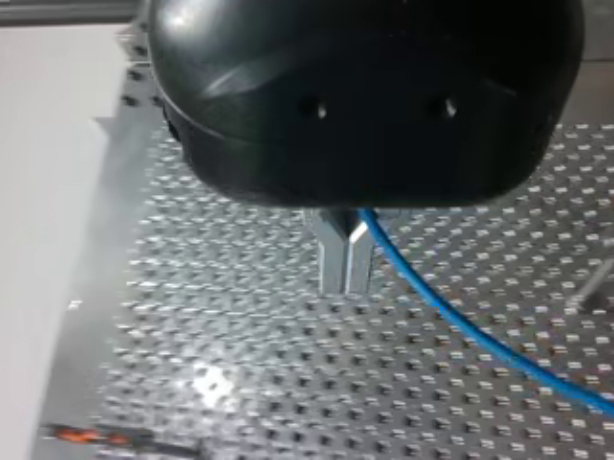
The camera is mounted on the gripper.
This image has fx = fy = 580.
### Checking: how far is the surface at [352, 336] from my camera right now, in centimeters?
44.7

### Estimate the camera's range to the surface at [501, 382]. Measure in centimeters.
41.6

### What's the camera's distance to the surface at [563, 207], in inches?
18.2

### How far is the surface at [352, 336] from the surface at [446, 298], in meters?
0.078

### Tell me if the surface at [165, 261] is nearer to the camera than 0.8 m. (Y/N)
Y

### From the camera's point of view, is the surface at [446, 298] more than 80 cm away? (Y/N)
N

